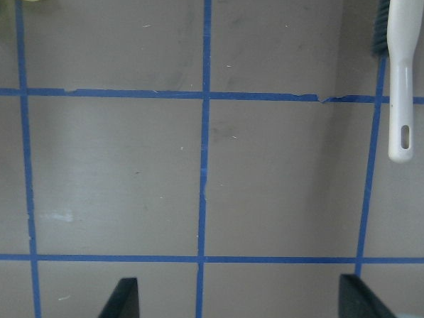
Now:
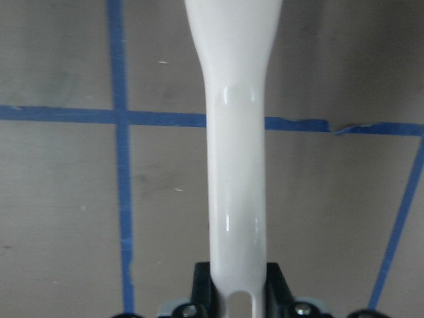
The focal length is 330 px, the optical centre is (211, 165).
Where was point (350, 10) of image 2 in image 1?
[321, 36]
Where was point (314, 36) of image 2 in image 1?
[304, 50]
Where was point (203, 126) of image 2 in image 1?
[248, 99]
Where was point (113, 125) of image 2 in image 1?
[202, 100]
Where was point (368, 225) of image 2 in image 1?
[352, 161]
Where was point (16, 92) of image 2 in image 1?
[156, 83]
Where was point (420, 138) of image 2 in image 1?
[374, 104]
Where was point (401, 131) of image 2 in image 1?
[361, 100]
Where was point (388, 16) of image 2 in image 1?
[342, 38]
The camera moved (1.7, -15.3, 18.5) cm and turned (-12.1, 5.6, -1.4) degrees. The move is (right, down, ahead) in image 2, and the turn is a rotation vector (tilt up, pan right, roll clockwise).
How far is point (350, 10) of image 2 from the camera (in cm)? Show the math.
In image 1: (321, 36)
Lens distortion: small
Corrected for the turn = (321, 36) rotated by (12.1, -5.6, 1.4) degrees = (301, -45)
Shift in y = -45 - 10 = -55 px
Pixels from centre = -45 - 165 = -210 px
Depth = (focal length × move down - pixels from centre × move ahead) / shift = (330 × (-15.3) - (-210) × 18.5) / (-55) = (-5049 - (-3885)) / (-55) = -1164 / (-55) = 21.2 cm
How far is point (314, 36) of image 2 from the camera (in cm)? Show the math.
In image 1: (304, 50)
Lens distortion: small
Corrected for the turn = (304, 50) rotated by (12.1, -5.6, 1.4) degrees = (281, -29)
Shift in y = -29 - 36 = -65 px
Pixels from centre = -29 - 165 = -194 px
Depth = (focal length × move down - pixels from centre × move ahead) / shift = (330 × (-15.3) - (-194) × 18.5) / (-65) = (-5049 - (-3589)) / (-65) = -1460 / (-65) = 22.5 cm
